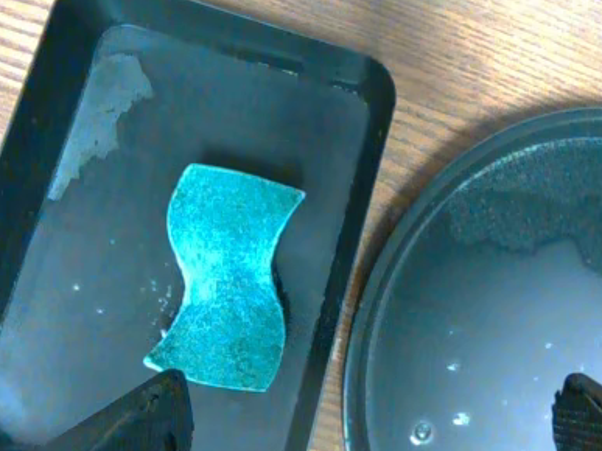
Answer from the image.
How far sideways, vertically and forward or back is the tray at (171, 86) from the tool tip? I need it in millimetres. Answer in a sentence.
For the jaws to reach the tray at (171, 86), they need to travel 123 mm left, 11 mm up and 240 mm forward.
What forward distance along the approach axis separates the fingertips from the pinched teal sponge at (231, 210)? I need it in millimetres. Answer in a sentence.
The fingertips would come level with the pinched teal sponge at (231, 210) after a forward move of 178 mm.
left or right to line up w/ the pinched teal sponge at (231, 210)? Answer in a sentence.
Measured against the claw, the pinched teal sponge at (231, 210) lies left.
